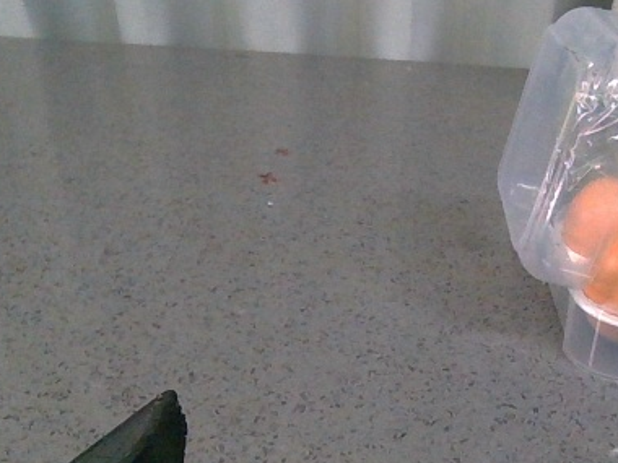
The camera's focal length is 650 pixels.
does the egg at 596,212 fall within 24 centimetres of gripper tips Yep.
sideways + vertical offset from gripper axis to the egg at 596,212 Right by 6.9 centimetres, then down by 3.1 centimetres.
